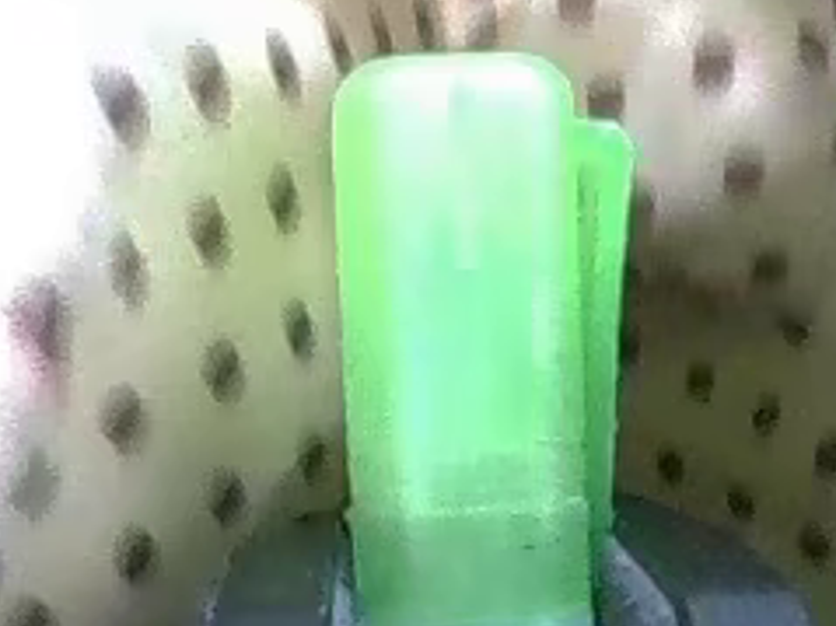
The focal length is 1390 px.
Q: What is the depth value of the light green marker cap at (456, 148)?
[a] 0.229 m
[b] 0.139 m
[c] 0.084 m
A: [c] 0.084 m
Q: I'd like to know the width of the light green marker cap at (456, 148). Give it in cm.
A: 1.5 cm
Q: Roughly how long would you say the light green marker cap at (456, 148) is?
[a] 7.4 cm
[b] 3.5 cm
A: [b] 3.5 cm
